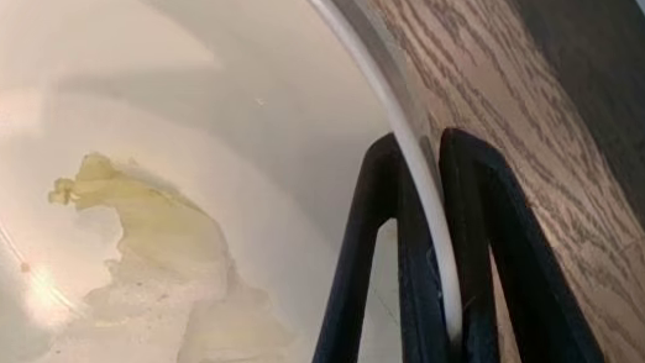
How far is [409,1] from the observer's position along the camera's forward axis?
65.0 cm

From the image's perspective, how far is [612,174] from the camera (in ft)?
2.069

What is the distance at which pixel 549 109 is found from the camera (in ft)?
2.090

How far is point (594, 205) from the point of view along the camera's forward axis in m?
0.630

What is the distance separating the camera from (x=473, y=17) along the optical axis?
646 mm

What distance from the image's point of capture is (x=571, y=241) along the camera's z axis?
2.061ft
